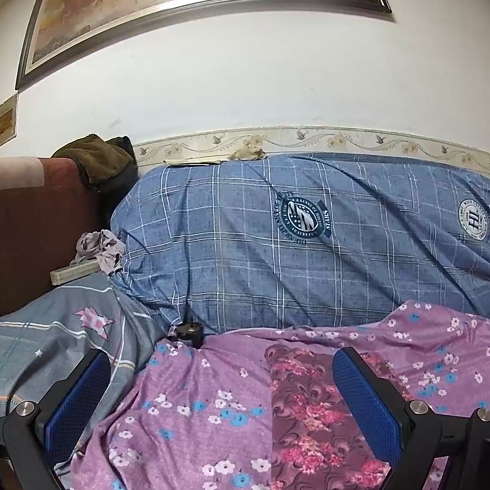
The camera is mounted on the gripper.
### The pink star at (95, 321) to the dark pink floral garment at (321, 455), how far? A rough figure will do.
approx 0.59 m

### Is the round emblem at (301, 219)'s width under 0.3 m? Write 1 for yes and 0 for no.
1

### What depth does the camera see the pink star at? A rough figure will do.
Roughly 0.65 m.

### Ranking the round emblem at (301, 219) and the dark pink floral garment by distance from the camera, which comes out farther?
The round emblem is farther.

